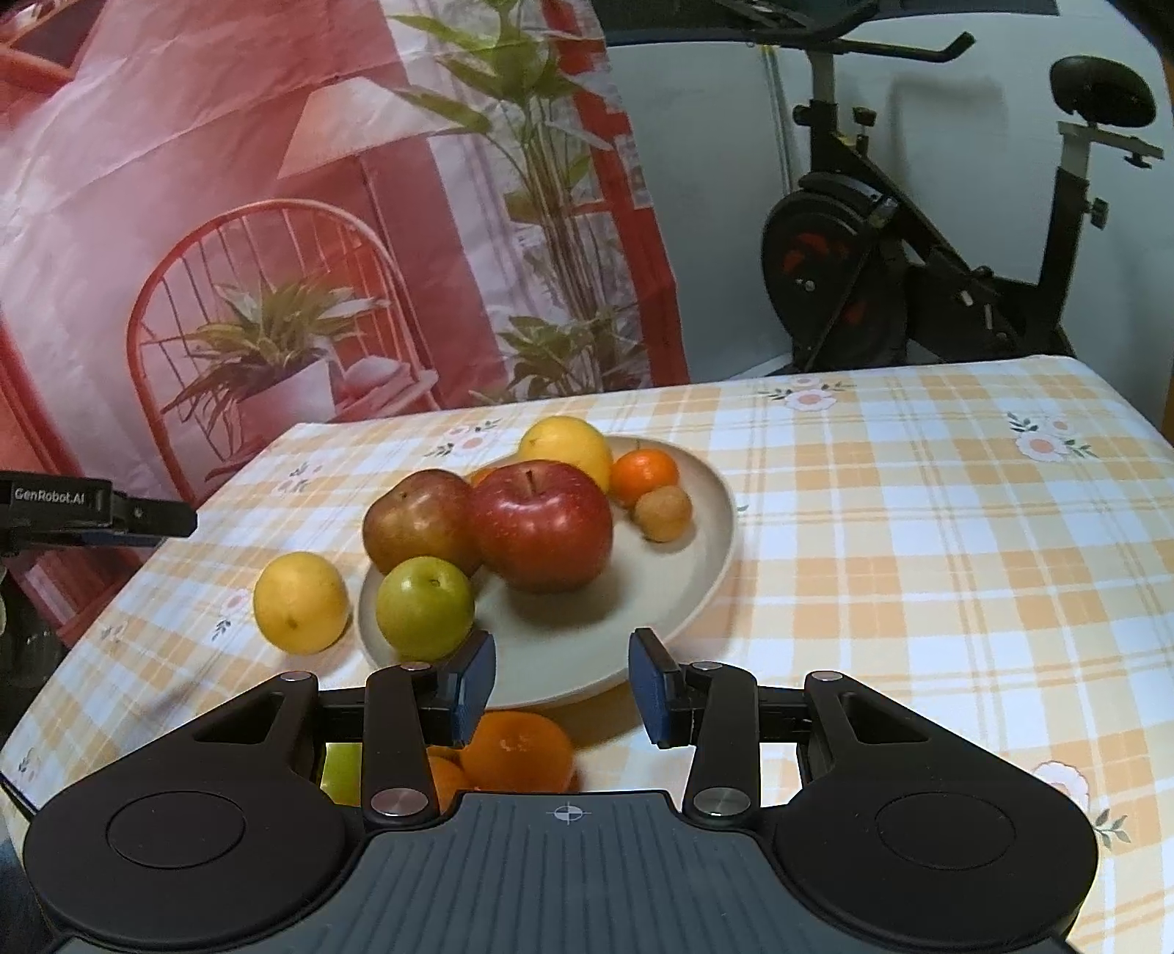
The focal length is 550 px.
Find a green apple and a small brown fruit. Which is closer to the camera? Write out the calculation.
Green apple: at (424, 607), depth: about 22.5 cm
Small brown fruit: at (662, 514), depth: about 26.6 cm
Comparison: 22.5 < 26.6
Closer: green apple
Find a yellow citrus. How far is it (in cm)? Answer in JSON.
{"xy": [567, 446], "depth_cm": 28.4}
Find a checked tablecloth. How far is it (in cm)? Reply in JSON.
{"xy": [918, 558], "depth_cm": 21.6}
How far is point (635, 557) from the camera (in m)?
0.273
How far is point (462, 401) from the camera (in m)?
0.854
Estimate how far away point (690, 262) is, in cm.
131.8
